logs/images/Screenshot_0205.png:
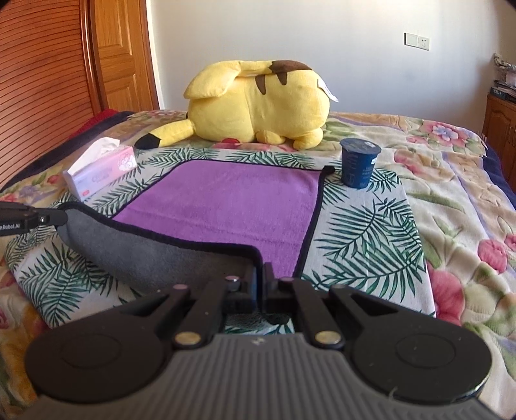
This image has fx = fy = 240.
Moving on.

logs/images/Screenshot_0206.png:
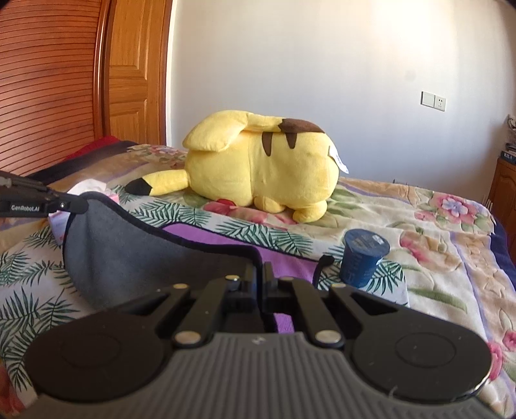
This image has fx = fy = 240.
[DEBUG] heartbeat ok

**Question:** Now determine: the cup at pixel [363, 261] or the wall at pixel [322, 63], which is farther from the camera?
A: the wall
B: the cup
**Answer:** A

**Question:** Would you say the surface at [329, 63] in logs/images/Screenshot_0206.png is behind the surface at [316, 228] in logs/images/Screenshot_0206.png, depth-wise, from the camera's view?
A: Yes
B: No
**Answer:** A

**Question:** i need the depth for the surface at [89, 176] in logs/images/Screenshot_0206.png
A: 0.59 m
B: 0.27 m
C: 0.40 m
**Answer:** A

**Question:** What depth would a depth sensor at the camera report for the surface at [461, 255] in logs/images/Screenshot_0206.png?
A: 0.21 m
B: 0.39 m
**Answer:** B

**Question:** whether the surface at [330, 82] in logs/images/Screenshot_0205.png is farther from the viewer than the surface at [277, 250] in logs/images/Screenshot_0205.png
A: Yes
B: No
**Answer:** A

